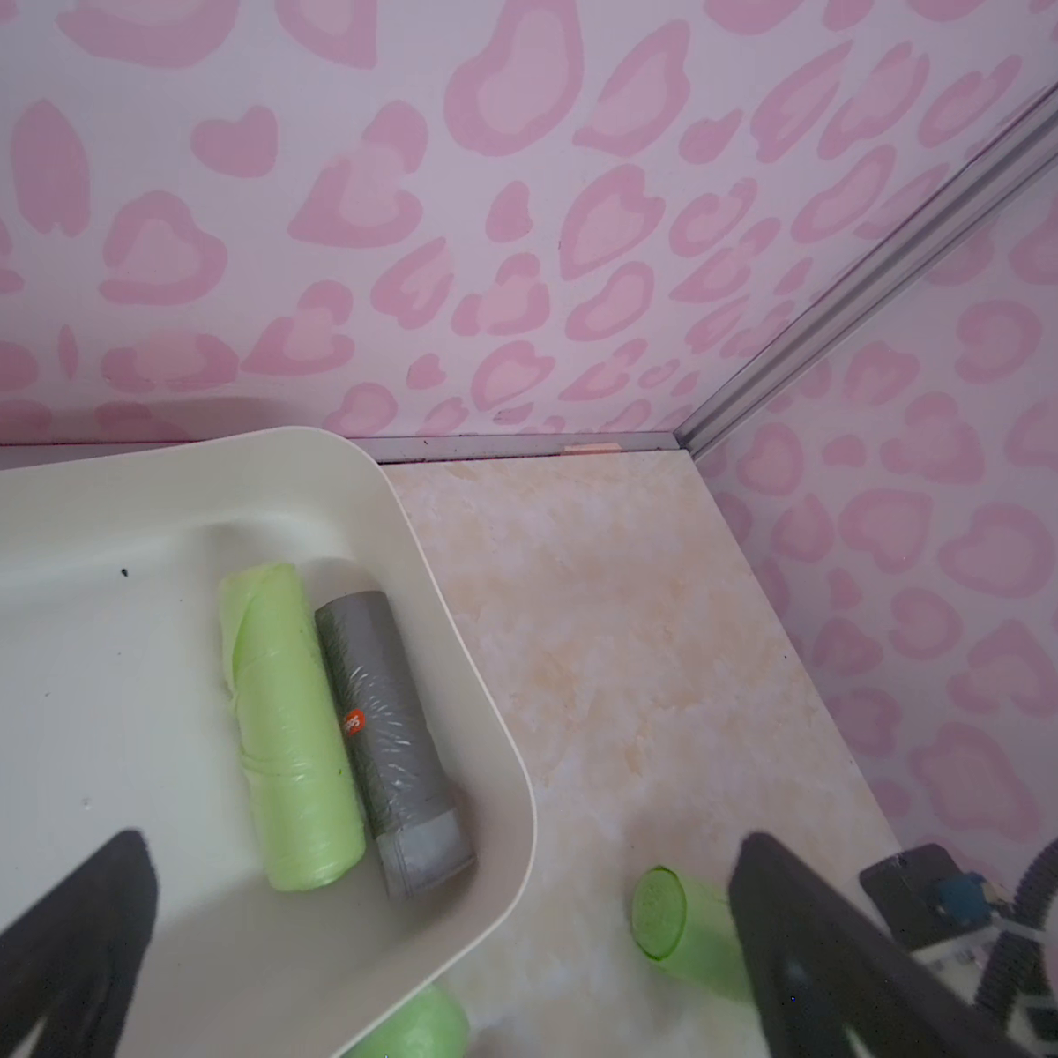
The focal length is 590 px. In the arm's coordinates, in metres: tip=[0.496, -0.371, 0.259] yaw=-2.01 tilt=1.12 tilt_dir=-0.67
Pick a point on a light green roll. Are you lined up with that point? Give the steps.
Light green roll: pixel (296, 733)
Going straight down, the gripper lands at: (222, 926)
Offset right in the image ≈ 0.013 m
Offset up in the image ≈ 0.072 m
Image right, in the arm's axes = (cos(yaw), sin(yaw)) = (cos(-2.01), sin(-2.01)) = (-0.425, -0.905)
Image up, in the arm's axes = (-sin(yaw), cos(yaw)) = (0.905, -0.425)
Move = offset right × image right + offset up × image up = 0.013 × (-0.425, -0.905) + 0.072 × (0.905, -0.425) = (0.060, -0.042) m
New position = tip + move = (0.496, -0.371) + (0.060, -0.042) = (0.556, -0.413) m
Distance to move = √(0.060² + (-0.042)²) = 0.073 m
Lined up (within 0.02 m)? 0.073 ≥ 0.02, so no
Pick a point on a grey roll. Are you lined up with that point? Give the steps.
Grey roll: pixel (389, 733)
Going straight down, the gripper lands at: (222, 926)
Offset right in the image ≈ 0.062 m
Offset up in the image ≈ 0.080 m
Image right, in the arm's axes = (cos(yaw), sin(yaw)) = (cos(-2.01), sin(-2.01)) = (-0.425, -0.905)
Image up, in the arm's axes = (-sin(yaw), cos(yaw)) = (0.905, -0.425)
Move = offset right × image right + offset up × image up = 0.062 × (-0.425, -0.905) + 0.080 × (0.905, -0.425) = (0.046, -0.090) m
New position = tip + move = (0.496, -0.371) + (0.046, -0.090) = (0.542, -0.461) m
Distance to move = √(0.046² + (-0.090)²) = 0.101 m
Lined up (within 0.02 m)? 0.101 ≥ 0.02, so no
